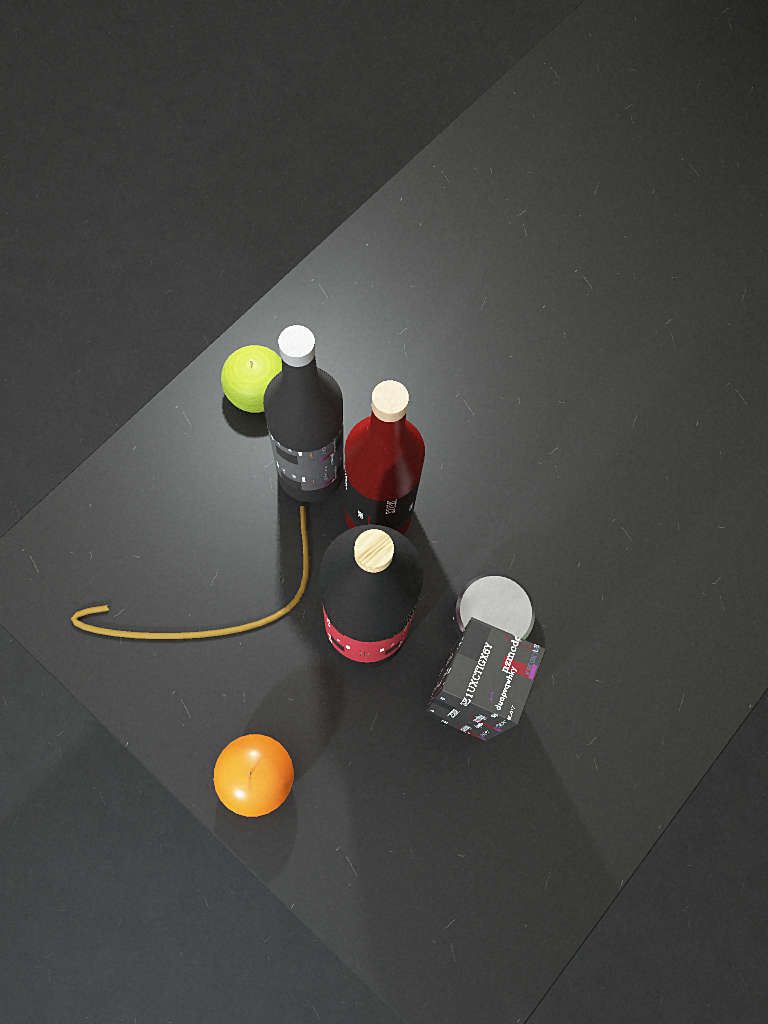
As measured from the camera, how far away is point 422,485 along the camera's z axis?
40.74 inches

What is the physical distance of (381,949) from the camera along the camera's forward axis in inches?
34.62

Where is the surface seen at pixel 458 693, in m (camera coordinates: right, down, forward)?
(0.064, 0.155, 0.769)

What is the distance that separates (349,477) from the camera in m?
0.86

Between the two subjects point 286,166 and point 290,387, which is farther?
point 286,166

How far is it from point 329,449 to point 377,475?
3.74 inches

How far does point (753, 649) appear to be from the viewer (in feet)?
3.24

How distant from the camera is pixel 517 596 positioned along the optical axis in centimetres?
96.1

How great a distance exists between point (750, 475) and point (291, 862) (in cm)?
67.3

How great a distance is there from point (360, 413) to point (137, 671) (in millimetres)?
384

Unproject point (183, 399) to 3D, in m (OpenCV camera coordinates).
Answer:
(-0.236, -0.132, 1.058)

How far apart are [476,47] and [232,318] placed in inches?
35.74

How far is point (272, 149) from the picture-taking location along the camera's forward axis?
6.555 feet

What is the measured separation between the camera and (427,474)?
1039mm

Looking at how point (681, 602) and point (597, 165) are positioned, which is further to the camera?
point (597, 165)

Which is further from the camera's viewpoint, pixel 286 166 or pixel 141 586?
pixel 286 166

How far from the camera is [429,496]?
40.59 inches
